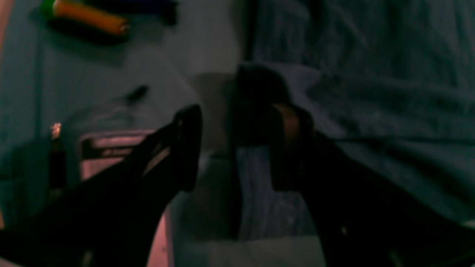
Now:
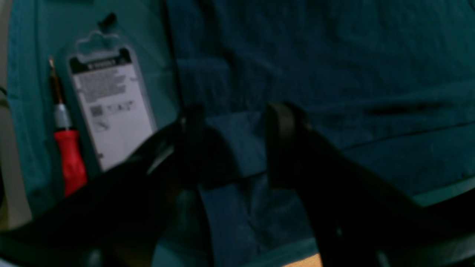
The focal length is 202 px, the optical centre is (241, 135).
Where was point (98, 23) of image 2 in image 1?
[125, 96]
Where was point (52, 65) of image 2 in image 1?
[58, 134]
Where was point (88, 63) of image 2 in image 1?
[105, 149]
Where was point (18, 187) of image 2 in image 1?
out of view
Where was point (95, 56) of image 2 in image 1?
[114, 141]
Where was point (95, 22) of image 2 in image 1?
[121, 96]
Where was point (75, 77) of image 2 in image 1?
[84, 163]
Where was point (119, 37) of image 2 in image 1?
[147, 115]
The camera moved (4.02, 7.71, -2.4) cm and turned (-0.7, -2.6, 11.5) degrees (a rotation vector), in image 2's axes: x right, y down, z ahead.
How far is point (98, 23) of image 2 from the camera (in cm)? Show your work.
Match in image 1: (125, 96)
Lens distortion: small
With the camera's turn undone = (125, 96) rotated by (0.7, 2.6, -11.5) degrees = (131, 117)
Shift in y = 117 − 23 = 94 px
Pixels from centre = 117 − 135 = -18 px
Depth = (focal length × move down − pixels from centre × move ahead) / shift = (202 × 7.71 − (-18) × (-2.4)) / 94 = (1557.42 − 43.2) / 94 = 1514.22 / 94 = 16.1 cm
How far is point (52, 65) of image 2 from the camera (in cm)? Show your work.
Match in image 1: (58, 134)
Lens distortion: small
With the camera's turn undone = (58, 134) rotated by (0.7, 2.6, -11.5) degrees = (77, 166)
Shift in y = 166 − 65 = 101 px
Pixels from centre = 166 − 135 = 31 px
Depth = (focal length × move down − pixels from centre × move ahead) / shift = (202 × 7.71 − 31 × (-2.4)) / 101 = (1557.42 − (-74.4)) / 101 = 1631.82 / 101 = 16.2 cm
